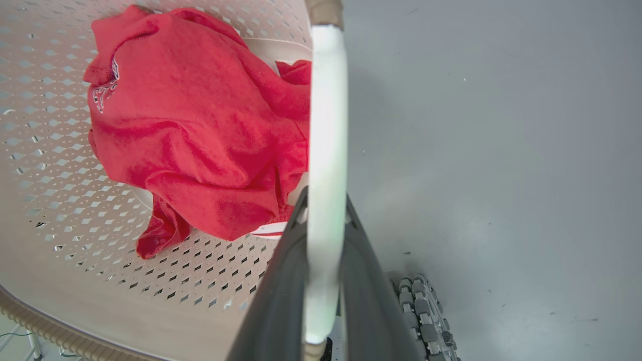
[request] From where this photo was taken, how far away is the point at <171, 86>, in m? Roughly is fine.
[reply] 0.17 m.
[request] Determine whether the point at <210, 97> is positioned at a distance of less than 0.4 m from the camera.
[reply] yes
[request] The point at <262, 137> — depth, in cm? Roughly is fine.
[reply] About 19 cm.
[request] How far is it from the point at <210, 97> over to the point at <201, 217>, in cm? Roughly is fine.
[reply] Straight line: 9 cm.
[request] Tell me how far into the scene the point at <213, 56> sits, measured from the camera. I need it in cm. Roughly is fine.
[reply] I'd estimate 18 cm.
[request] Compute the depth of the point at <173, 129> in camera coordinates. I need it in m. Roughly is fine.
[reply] The point at <173, 129> sits about 0.18 m away.
